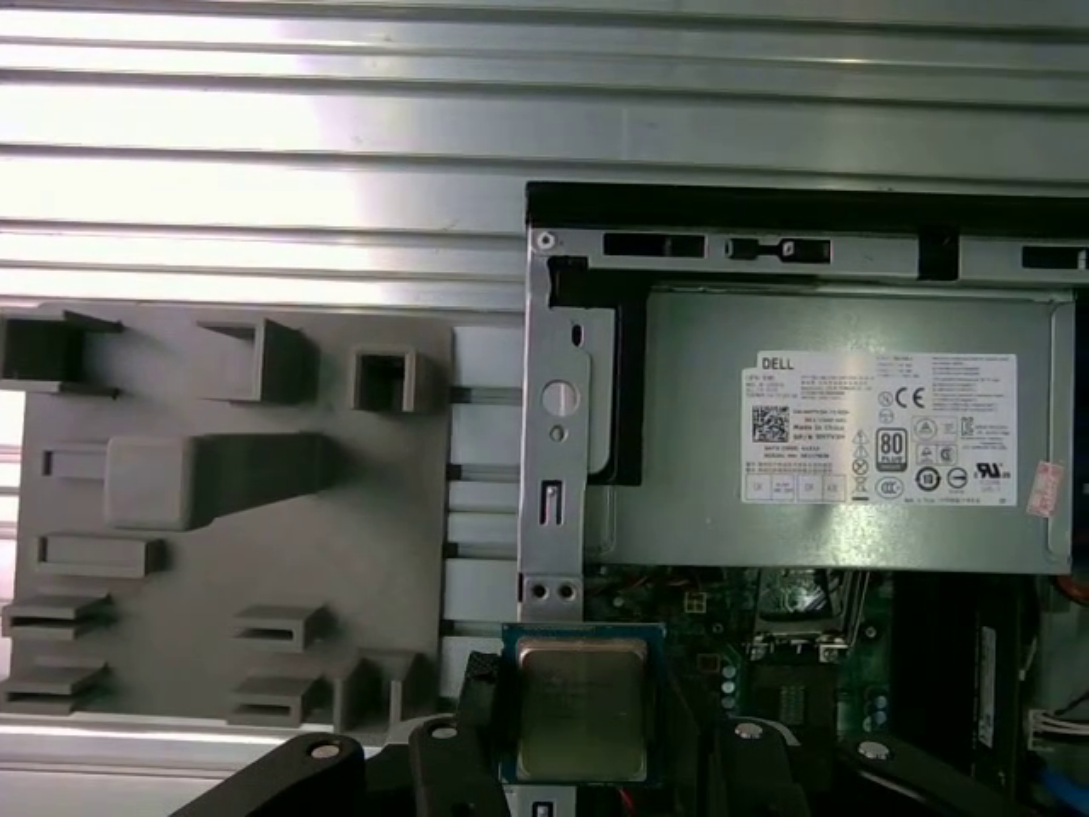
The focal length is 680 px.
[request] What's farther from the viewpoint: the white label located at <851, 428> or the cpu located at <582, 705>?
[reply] The white label
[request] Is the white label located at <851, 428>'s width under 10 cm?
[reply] Yep
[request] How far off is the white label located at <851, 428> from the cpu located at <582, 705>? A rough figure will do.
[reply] 11 cm
